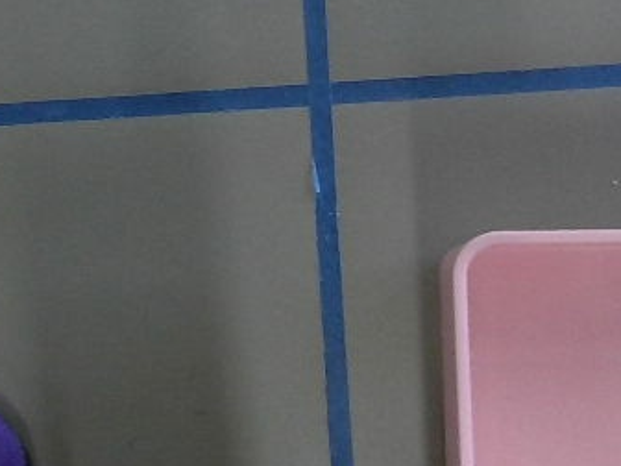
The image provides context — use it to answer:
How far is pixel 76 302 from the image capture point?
38.6 cm

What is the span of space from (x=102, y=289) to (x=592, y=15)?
0.820 ft

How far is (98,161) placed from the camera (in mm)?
383

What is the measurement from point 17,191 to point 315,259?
13.9 cm

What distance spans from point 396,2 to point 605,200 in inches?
4.98

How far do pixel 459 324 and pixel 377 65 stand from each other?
14.5 centimetres

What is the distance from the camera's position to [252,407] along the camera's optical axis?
0.386m

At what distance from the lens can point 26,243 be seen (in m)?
0.386

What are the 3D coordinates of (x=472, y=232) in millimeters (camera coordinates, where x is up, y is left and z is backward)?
(1, -71, -381)

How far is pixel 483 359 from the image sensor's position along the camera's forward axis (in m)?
0.380

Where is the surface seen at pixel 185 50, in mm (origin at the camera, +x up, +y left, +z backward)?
(82, 56, -381)

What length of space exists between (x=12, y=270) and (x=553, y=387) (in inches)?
9.67

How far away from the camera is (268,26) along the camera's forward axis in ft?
1.245

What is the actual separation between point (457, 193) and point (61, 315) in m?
0.186

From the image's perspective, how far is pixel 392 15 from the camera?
1.242ft

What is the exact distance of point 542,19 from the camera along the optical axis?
1.239ft

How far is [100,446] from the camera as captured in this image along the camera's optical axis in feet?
1.276

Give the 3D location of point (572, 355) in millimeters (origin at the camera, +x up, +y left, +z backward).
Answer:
(-53, -113, -379)
